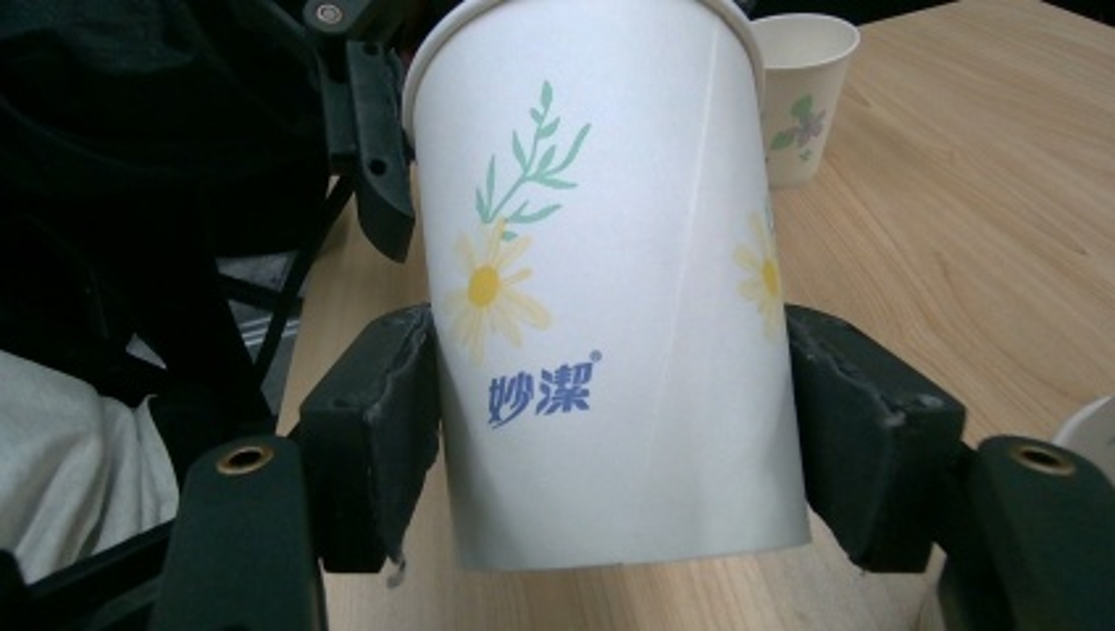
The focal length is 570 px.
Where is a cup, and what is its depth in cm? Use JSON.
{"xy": [611, 282], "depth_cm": 7.2}
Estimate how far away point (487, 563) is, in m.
0.08
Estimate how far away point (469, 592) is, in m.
0.21
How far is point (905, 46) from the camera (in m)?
0.45
